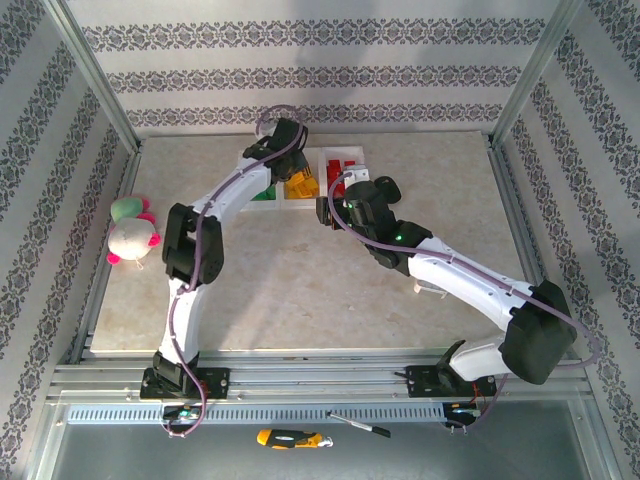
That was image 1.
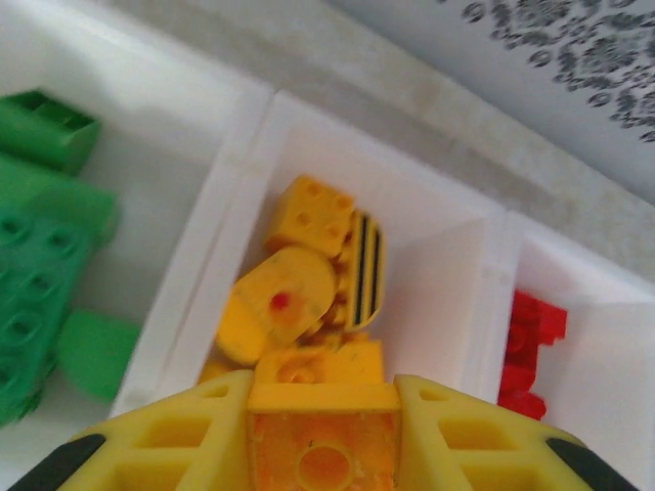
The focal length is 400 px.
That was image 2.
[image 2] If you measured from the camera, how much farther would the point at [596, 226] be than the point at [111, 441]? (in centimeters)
26.9 centimeters

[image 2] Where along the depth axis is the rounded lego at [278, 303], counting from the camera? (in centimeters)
19.0 centimeters

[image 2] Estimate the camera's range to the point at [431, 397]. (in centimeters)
8.0 centimeters

